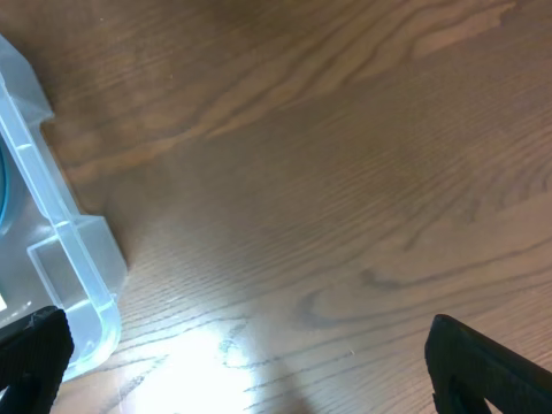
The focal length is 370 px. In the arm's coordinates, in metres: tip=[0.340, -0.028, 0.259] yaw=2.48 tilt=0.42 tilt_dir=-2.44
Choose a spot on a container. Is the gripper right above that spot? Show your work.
Container: at (53, 260)
Spot straight below the gripper: (218, 238)
Gap right in the image: about -0.153 m
Gap up in the image: about -0.019 m
Image right, in the arm's axes = (cos(yaw), sin(yaw)) = (cos(2.48), sin(2.48)) = (-0.789, 0.614)
Image up, in the arm's axes = (-sin(yaw), cos(yaw)) = (-0.614, -0.789)
Move = gap right * image right + gap up * image up = -0.153 * (-0.789, 0.614) + (-0.019) * (-0.614, -0.789) = (0.132, -0.079) m
New position = tip + move = (0.340, -0.028) + (0.132, -0.079) = (0.472, -0.107) m
Length of the move = sqrt(0.132^2 + (-0.079)^2) = 0.154 m
Lined up (within 0.02 m)? 0.154 >= 0.02, so no
